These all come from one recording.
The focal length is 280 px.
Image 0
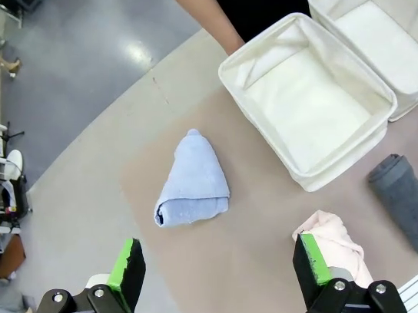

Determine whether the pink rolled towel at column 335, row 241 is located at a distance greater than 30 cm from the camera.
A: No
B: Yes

B: Yes

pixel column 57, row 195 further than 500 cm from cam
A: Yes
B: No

B: No

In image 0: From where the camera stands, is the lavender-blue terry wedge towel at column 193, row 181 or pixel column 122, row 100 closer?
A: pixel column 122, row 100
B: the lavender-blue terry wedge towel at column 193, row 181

B: the lavender-blue terry wedge towel at column 193, row 181

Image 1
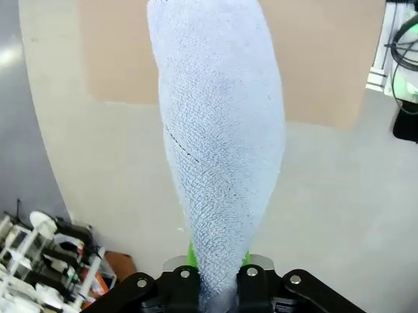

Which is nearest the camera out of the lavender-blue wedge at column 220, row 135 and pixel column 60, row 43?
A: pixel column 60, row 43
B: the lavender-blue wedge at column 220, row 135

B: the lavender-blue wedge at column 220, row 135

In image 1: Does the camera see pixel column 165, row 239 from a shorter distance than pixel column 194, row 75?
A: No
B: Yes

A: No

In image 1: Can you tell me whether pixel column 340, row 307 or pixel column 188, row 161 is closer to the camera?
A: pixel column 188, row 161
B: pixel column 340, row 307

B: pixel column 340, row 307

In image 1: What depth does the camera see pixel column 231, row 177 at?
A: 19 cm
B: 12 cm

B: 12 cm

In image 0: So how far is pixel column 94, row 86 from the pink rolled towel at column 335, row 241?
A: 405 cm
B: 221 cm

B: 221 cm

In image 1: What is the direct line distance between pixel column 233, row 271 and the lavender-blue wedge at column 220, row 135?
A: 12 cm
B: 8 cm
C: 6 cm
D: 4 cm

C: 6 cm

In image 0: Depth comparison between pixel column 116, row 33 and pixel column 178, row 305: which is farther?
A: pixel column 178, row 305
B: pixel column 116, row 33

B: pixel column 116, row 33

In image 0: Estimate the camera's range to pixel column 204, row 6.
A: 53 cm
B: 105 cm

A: 53 cm

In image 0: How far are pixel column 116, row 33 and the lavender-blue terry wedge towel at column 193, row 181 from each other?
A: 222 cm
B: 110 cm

A: 222 cm

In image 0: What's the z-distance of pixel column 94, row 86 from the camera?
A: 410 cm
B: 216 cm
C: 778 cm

B: 216 cm

